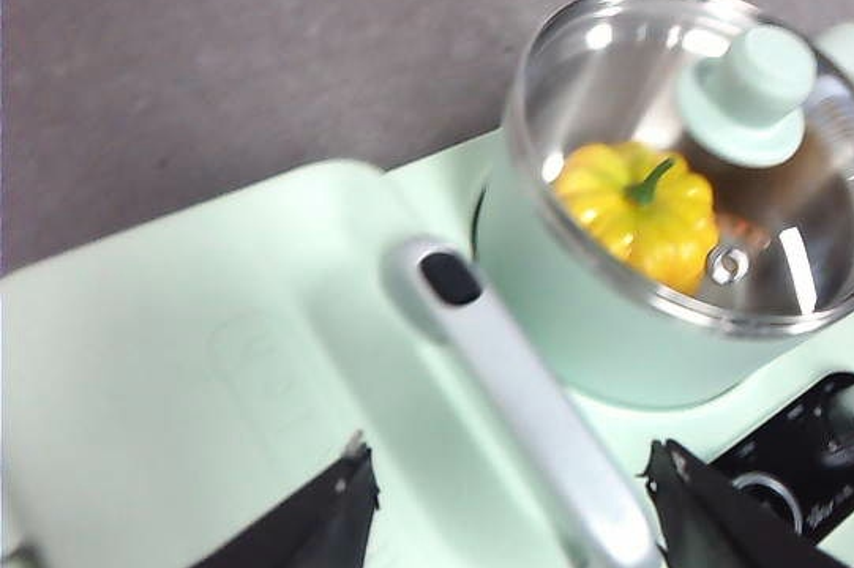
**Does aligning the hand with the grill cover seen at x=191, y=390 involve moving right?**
no

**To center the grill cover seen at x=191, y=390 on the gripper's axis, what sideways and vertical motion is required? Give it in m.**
left: 0.110 m, down: 0.044 m

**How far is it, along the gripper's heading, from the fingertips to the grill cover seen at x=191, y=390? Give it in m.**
0.111 m

